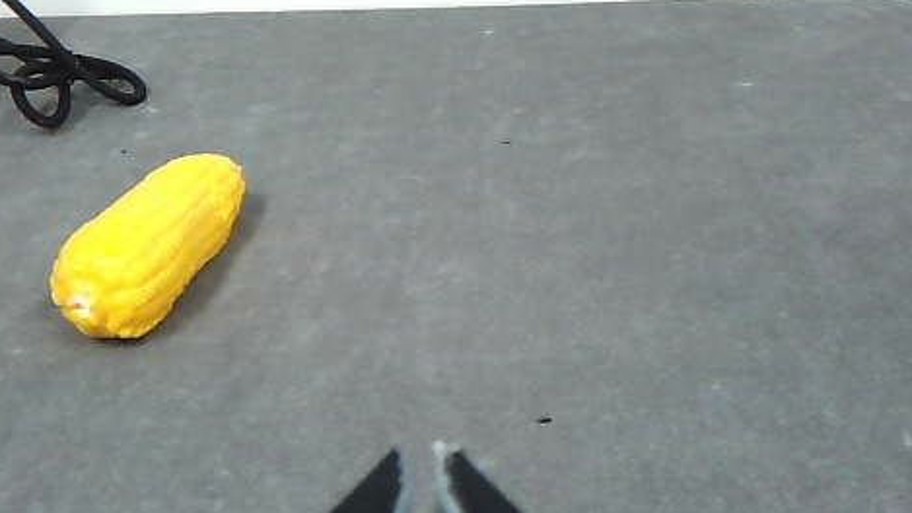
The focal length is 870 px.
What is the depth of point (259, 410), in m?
0.32
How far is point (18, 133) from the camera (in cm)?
53.5
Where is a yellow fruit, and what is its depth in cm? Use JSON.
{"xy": [129, 263], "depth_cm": 34.2}
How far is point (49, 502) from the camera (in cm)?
28.6
